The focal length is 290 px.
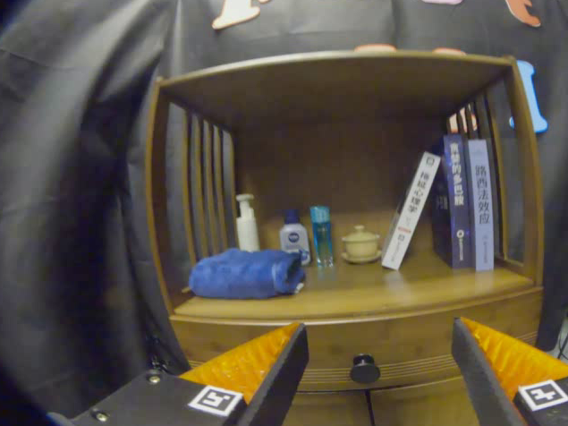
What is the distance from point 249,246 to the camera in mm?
643

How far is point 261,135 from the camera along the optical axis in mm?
737

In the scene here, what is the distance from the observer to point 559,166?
62.2 cm

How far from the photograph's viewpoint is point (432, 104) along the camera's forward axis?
0.527 meters

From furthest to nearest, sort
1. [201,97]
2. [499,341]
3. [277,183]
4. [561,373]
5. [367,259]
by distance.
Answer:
[277,183] > [367,259] > [201,97] > [499,341] > [561,373]

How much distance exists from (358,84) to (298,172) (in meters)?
0.313

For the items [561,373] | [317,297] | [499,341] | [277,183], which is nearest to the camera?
[561,373]

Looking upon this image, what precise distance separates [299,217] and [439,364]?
0.501 meters

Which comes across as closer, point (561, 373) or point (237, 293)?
point (561, 373)

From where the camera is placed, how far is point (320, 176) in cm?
71.0

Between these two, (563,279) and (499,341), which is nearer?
(499,341)

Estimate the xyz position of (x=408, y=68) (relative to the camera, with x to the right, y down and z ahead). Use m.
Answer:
(0.173, -0.261, 0.373)

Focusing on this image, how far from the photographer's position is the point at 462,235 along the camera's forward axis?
43.8 centimetres

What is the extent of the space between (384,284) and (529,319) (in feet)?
0.781

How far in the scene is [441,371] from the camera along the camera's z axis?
301mm

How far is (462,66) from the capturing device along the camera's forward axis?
0.338m

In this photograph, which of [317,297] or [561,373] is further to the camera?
[317,297]

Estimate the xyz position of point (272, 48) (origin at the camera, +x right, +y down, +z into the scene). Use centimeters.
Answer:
(-8.8, -61.8, 84.4)

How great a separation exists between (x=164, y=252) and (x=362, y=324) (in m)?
0.298

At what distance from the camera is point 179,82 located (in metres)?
0.410

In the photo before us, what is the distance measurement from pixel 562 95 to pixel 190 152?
3.989 feet

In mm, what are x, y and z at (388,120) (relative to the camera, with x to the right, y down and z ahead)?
(247, -269, 665)

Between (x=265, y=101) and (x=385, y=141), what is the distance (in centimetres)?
32.8
